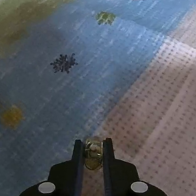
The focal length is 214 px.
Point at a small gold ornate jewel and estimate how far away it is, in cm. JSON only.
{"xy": [93, 152], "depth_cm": 12.0}
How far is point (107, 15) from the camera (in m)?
0.190
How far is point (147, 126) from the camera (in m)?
0.131
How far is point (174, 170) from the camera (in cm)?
11.4
